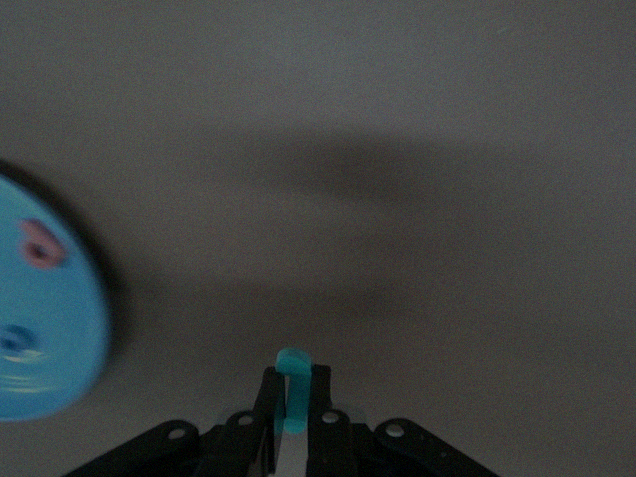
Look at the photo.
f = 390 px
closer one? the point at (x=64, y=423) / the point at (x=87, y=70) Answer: Pretty sure it's the point at (x=87, y=70).
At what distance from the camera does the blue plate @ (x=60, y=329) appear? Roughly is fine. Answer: I'd say 279 millimeters.
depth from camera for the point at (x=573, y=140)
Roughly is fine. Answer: Approximately 216 millimeters.
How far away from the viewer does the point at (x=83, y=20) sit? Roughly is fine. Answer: Looks like 216 millimeters.
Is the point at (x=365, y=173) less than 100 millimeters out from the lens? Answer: no
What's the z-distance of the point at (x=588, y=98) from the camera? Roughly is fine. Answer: I'd estimate 208 millimeters.
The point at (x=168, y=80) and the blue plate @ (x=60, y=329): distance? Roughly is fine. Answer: About 196 millimeters apart.
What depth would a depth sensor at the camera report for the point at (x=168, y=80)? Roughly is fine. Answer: I'd estimate 223 millimeters.
